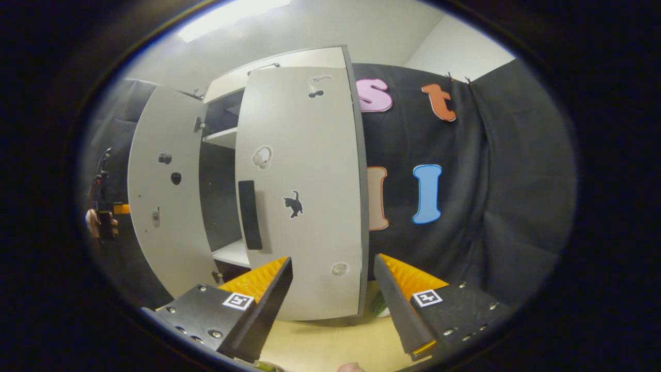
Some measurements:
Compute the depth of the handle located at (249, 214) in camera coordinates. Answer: roughly 32.4 cm
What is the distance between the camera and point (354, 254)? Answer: roughly 37.5 cm
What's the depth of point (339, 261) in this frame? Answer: roughly 37.5 cm
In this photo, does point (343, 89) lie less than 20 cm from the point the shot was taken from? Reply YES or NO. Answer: NO
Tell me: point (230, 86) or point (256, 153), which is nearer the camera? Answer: point (256, 153)
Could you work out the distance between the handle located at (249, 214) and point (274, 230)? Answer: roughly 7.4 cm
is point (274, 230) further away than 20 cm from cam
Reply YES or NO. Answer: YES
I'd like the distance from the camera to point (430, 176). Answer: roughly 70.0 cm
